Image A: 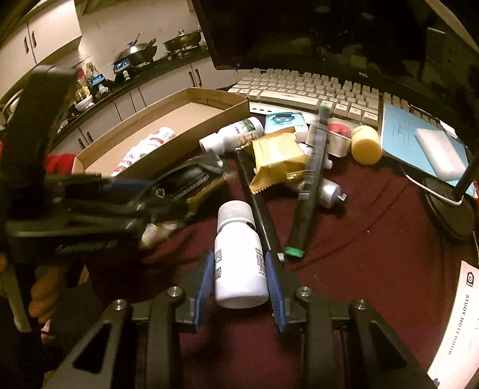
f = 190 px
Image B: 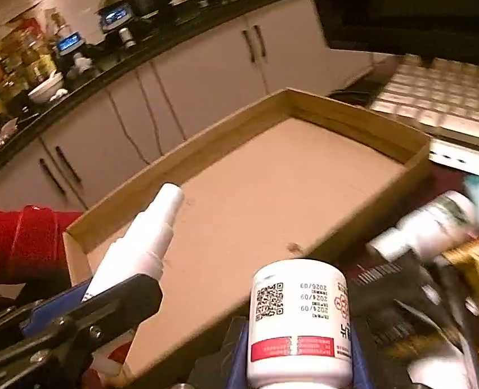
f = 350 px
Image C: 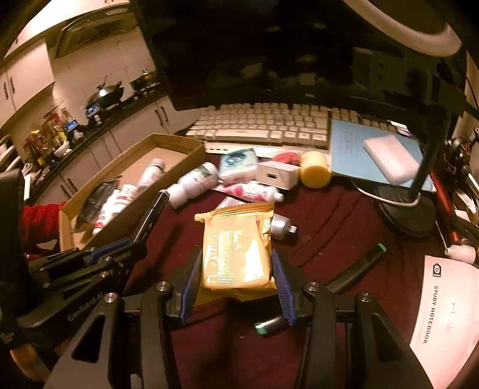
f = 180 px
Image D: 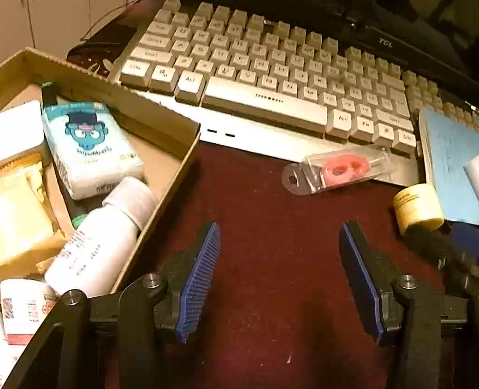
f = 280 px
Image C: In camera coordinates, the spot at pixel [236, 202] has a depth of 9.2 in.
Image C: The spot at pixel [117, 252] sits 5.2 in from the camera.
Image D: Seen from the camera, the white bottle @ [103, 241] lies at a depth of 5.1 in.
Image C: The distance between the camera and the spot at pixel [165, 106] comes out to 43.3 in.
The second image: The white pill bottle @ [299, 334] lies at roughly 3.7 in from the camera.
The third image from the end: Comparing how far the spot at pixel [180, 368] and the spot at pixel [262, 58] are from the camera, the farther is the spot at pixel [262, 58].
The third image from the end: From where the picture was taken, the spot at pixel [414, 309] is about 5.8 in away.
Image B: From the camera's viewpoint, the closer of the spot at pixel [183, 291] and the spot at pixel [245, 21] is the spot at pixel [183, 291].
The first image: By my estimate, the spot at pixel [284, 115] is 9.8 in from the camera.
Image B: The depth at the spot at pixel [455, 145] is 11.0 in.
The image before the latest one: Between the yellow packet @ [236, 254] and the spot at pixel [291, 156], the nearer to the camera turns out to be the yellow packet @ [236, 254].
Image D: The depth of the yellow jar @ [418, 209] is 7.4 in.
